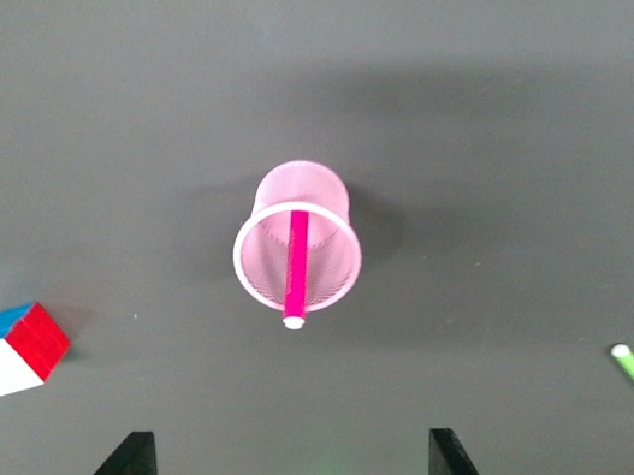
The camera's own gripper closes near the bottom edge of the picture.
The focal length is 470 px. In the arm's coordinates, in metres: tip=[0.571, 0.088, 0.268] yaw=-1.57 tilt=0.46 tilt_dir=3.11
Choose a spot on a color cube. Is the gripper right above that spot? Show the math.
Color cube: at (11, 349)
Where the gripper would land: (315, 186)
Gap right in the image ≈ -0.282 m
Gap up in the image ≈ -0.132 m
Image right, in the arm's axes = (cos(yaw), sin(yaw)) = (cos(-1.57), sin(-1.57)) = (0.001, -1.000)
Image up, in the arm's axes = (-sin(yaw), cos(yaw)) = (1.000, 0.001)
Move = gap right × image right + gap up × image up = -0.282 × (0.001, -1.000) + (-0.132) × (1.000, 0.001) = (-0.132, 0.282) m
Goal = tip + move = (0.571, 0.088) + (-0.132, 0.282) = (0.439, 0.370) m
Length of the move = √((-0.132)² + 0.282²) = 0.311 m
Lined up (within 0.02 m)? 0.311 ≥ 0.02, so no
